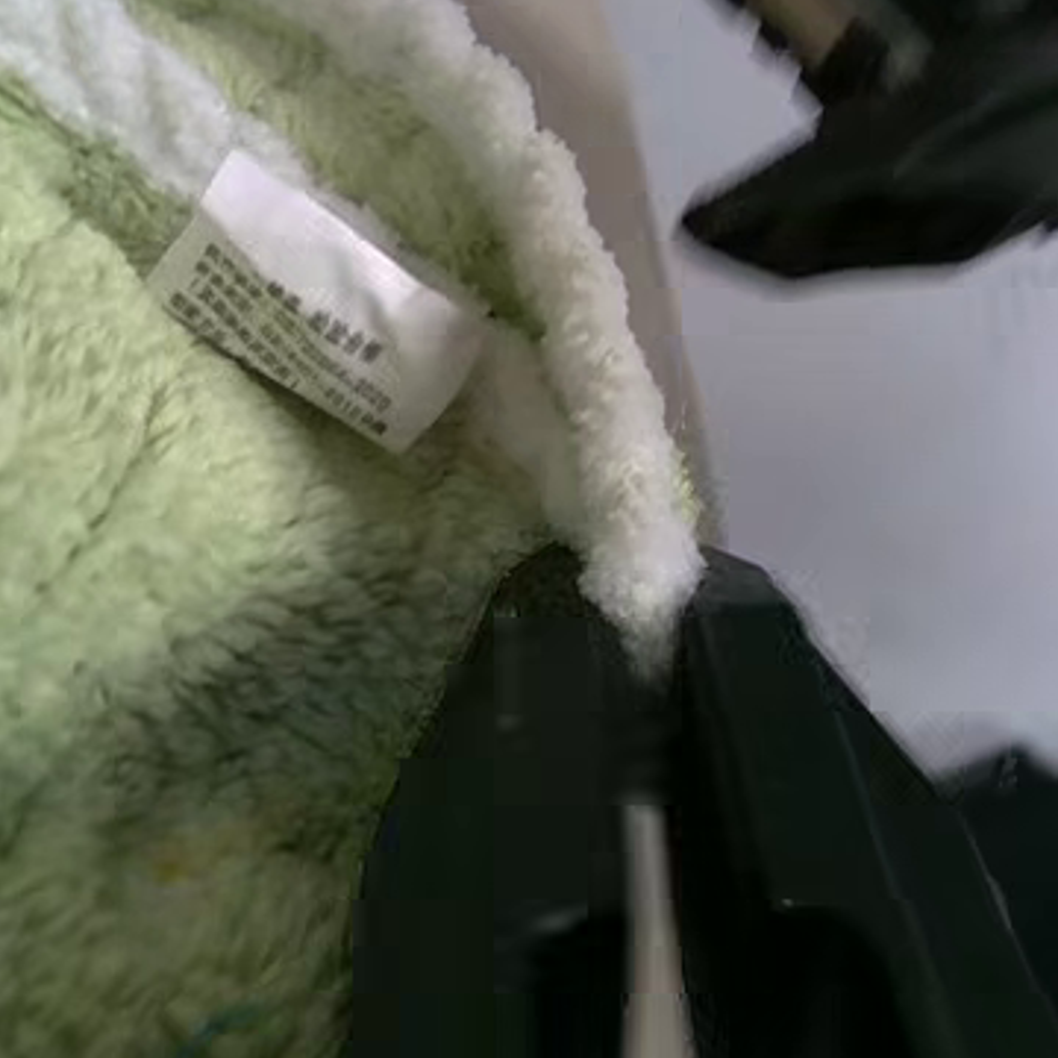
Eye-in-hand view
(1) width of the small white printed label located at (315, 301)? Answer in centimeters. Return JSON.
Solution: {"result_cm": 1.4}
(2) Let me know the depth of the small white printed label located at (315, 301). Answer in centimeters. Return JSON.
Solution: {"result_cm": 9.1}
